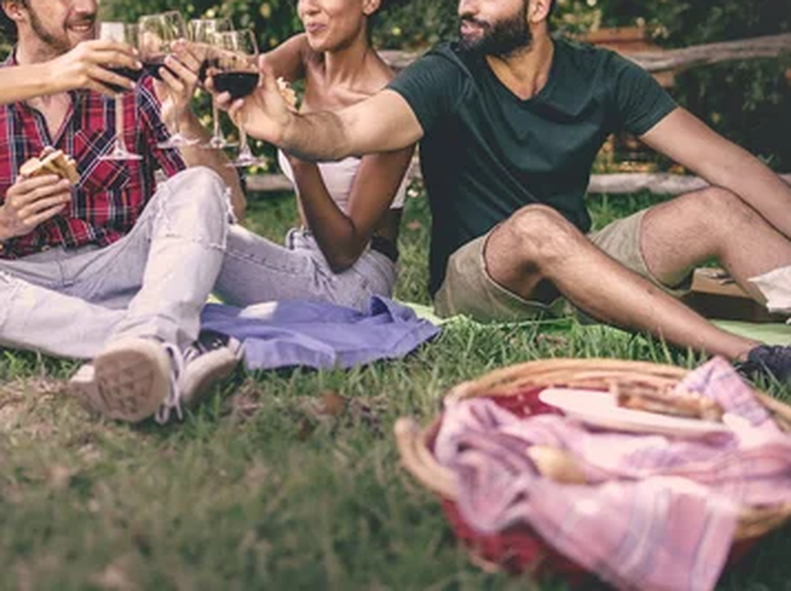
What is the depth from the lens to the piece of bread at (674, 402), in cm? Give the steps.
Opposite edges: (611, 392), (722, 412)
Actual size across the line of sight: about 23.7 cm
Size in the image = sqrt((722 - 611)^2 + (412 - 392)^2) = 113 px
Focal length: about 1280 px
Distance from the camera = focal length * actual size / size in the image = 1280 * 23.7 / 113 = 268.5 cm
